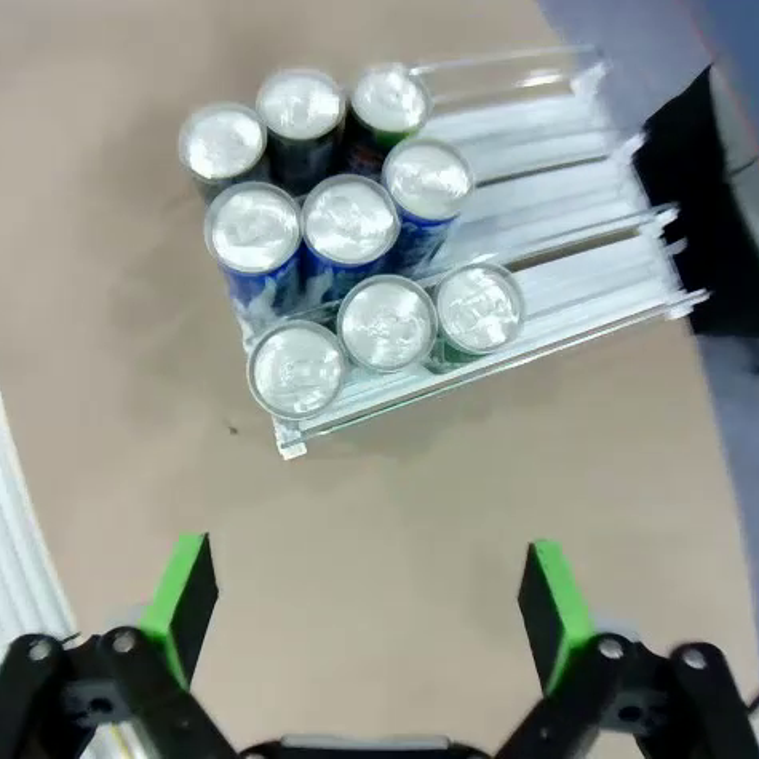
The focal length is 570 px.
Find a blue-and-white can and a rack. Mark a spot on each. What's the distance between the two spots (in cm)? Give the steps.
Blue-and-white can: at (349, 214), depth ≈ 30.4 cm
Rack: at (558, 211), depth ≈ 45.8 cm
Difference across the image ≈ 18.7 cm
Depth difference = 45.8 − 30.4 = 15.4 cm
Total distance = √(difference across the image² + depth difference²) = √(18.7² + 15.4²) = 24.2 cm
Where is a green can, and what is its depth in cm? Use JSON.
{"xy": [392, 103], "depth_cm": 32.7}
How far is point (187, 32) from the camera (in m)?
0.445
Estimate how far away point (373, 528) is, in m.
0.436
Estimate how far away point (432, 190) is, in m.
0.310
